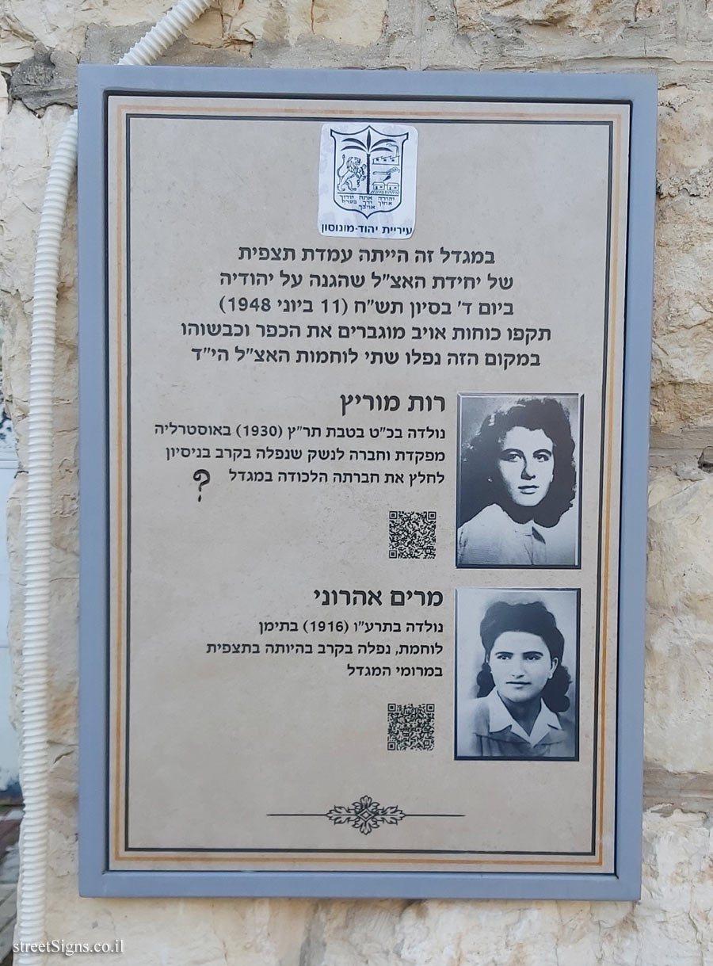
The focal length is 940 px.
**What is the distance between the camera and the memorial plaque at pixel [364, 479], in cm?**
68.1 centimeters

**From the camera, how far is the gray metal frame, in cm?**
68.0 centimeters

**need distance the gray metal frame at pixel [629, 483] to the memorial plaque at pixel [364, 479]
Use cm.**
19.1 centimeters

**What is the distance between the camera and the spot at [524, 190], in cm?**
67.6 centimeters

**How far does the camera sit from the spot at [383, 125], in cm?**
67.3 centimeters

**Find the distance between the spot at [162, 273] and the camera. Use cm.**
67.6 centimeters

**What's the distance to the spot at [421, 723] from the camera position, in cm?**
68.5 centimeters

